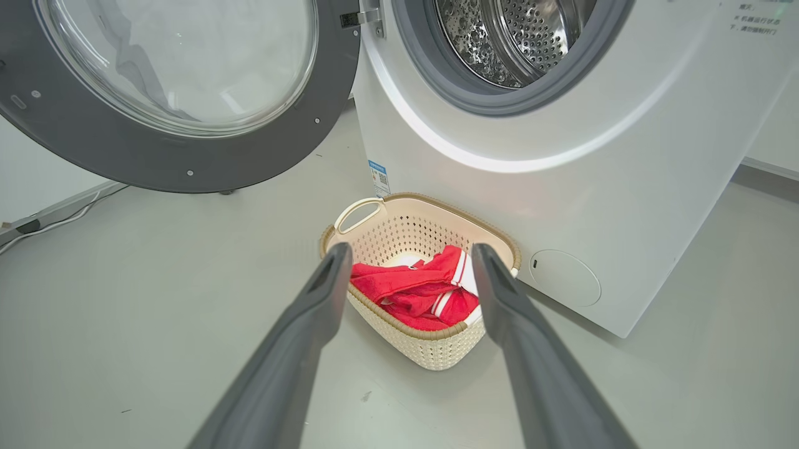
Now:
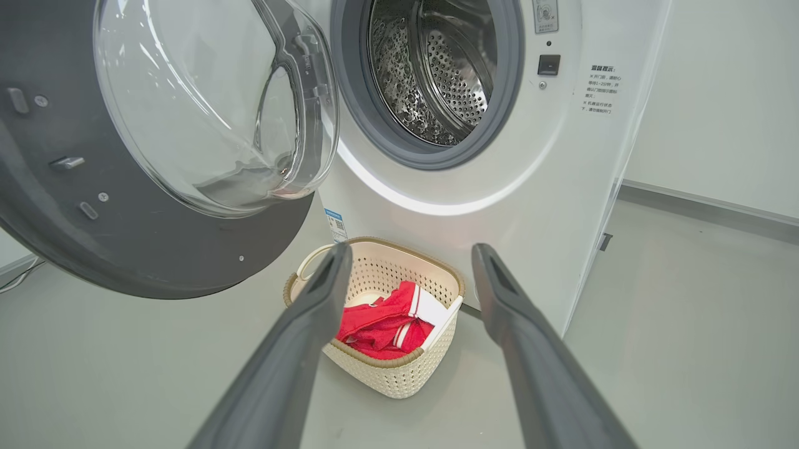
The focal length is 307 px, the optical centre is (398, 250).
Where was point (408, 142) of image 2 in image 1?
[467, 81]
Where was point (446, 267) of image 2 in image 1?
[499, 234]
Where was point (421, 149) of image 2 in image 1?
[482, 91]
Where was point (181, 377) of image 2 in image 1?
[218, 322]
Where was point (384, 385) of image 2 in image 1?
[418, 355]
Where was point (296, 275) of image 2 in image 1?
[333, 228]
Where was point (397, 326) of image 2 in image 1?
[437, 293]
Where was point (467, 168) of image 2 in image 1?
[541, 112]
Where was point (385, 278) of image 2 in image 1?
[427, 240]
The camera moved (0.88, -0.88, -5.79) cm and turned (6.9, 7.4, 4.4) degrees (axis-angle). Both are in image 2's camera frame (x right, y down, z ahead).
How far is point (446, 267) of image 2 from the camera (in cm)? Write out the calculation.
Match in image 1: (499, 234)
Lens distortion: small
Corrected for the turn = (499, 234) rotated by (-6.9, -7.4, -4.4) degrees = (457, 265)
Disparity in x = 457 - 446 = 11 px
Pixels from centre = 457 - 398 = 59 px
Depth = (focal length * move right - pixels from centre * move ahead) / disparity = (307 * 0.88 - 59 * (-5.79)) / 11 = (270.16 - (-341.61)) / 11 = 611.77 / 11 = 55.6 cm
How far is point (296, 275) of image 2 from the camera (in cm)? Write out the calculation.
Match in image 1: (333, 228)
Lens distortion: small
Corrected for the turn = (333, 228) rotated by (-6.9, -7.4, -4.4) degrees = (290, 272)
Disparity in x = 290 - 296 = -6 px, too small to triangulate
Depth ≈ 56.4 cm
